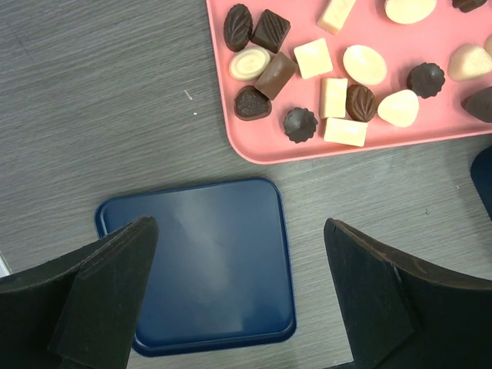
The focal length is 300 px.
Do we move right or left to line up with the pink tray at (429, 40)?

Right.

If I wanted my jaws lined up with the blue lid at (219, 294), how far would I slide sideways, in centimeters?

Left: 2.6 centimeters.

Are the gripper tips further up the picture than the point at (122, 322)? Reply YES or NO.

YES.

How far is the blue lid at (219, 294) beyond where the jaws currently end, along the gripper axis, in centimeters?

3.7 centimeters.

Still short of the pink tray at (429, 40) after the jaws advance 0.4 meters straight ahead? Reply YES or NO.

NO.

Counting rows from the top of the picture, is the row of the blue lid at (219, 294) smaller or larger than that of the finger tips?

Larger.

